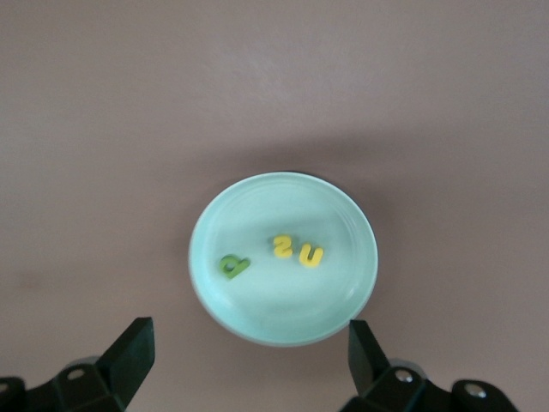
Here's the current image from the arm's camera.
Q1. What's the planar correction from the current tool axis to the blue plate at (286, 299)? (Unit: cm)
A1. Go 2.5 cm right and 7.2 cm down.

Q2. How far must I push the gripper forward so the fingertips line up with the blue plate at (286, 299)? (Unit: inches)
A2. Approx. 8.4 in.

